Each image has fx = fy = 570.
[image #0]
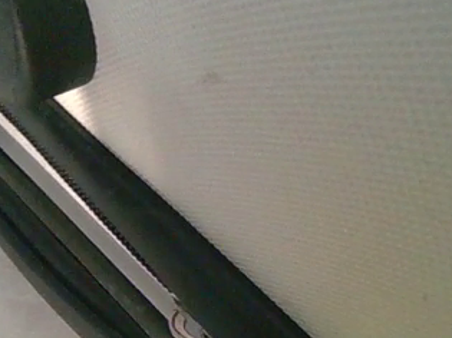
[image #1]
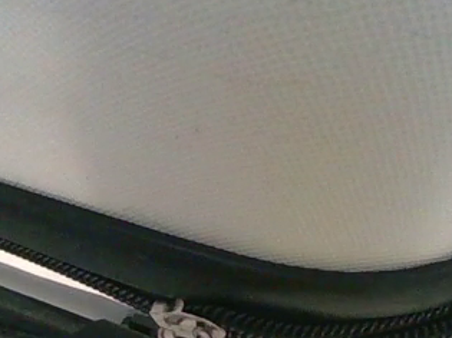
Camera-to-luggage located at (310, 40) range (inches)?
Looks like 2.7 in.

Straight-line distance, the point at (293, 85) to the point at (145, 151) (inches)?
1.0 in

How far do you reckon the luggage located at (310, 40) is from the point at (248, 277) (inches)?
Estimated: 1.6 in.

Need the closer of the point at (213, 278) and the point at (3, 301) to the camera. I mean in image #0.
The point at (213, 278) is closer to the camera.

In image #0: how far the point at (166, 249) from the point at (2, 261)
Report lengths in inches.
6.4 in or so.

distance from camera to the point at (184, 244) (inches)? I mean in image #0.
About 3.9 in from the camera.

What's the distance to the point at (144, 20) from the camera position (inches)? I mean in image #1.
About 2.8 in from the camera.

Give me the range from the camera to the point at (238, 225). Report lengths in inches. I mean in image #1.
It's 3.5 in away.

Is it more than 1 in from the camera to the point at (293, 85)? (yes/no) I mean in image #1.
yes

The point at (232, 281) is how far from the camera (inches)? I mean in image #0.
3.8 in from the camera.

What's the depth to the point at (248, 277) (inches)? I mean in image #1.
The camera is 3.7 in from the point at (248, 277).

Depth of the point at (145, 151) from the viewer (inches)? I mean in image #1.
The depth is 3.4 in.

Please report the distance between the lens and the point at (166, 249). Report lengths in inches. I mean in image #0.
The point at (166, 249) sits about 3.9 in away.

